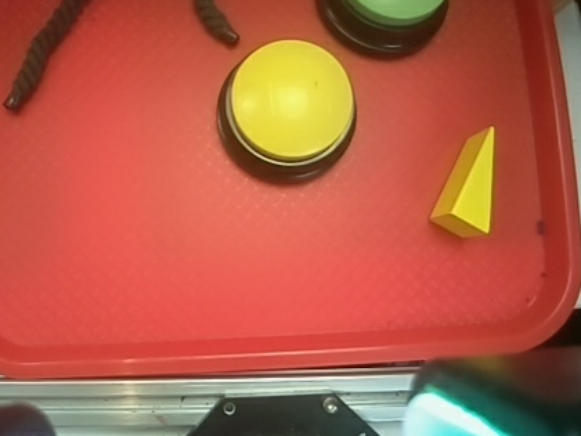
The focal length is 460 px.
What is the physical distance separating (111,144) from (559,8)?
1.084 feet

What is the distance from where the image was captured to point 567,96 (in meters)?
0.34

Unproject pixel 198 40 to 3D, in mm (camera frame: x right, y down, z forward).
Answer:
(-61, -119, 311)

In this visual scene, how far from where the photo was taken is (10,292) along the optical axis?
273mm

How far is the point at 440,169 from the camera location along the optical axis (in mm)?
316

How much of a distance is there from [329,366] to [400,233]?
9.7 centimetres

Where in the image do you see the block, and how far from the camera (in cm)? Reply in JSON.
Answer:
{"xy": [471, 183], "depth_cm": 28.3}

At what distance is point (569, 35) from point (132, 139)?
0.32m

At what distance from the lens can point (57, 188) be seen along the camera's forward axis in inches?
11.28

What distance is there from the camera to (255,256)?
294mm

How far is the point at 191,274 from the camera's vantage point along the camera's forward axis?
0.29 m

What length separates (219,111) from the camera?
11.71 inches

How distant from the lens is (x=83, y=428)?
10.53 inches

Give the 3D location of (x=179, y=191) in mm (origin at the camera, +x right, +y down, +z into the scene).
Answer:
(-72, -18, 295)

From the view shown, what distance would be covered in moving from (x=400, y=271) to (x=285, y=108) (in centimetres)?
12.7
